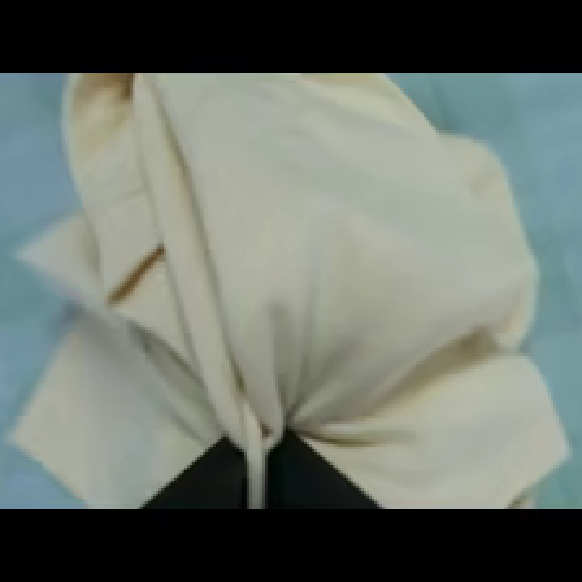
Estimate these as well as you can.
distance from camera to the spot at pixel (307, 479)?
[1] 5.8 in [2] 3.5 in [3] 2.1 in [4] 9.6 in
1
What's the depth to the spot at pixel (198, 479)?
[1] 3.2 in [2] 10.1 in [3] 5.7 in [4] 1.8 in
3
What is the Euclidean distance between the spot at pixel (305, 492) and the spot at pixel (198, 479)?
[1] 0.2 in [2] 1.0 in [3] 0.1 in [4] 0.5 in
2
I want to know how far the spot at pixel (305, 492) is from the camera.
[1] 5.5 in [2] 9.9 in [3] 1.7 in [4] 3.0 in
1
